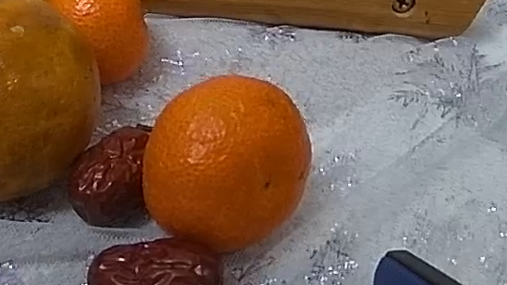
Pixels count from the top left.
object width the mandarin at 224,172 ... 4 centimeters
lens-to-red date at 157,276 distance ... 14 centimeters
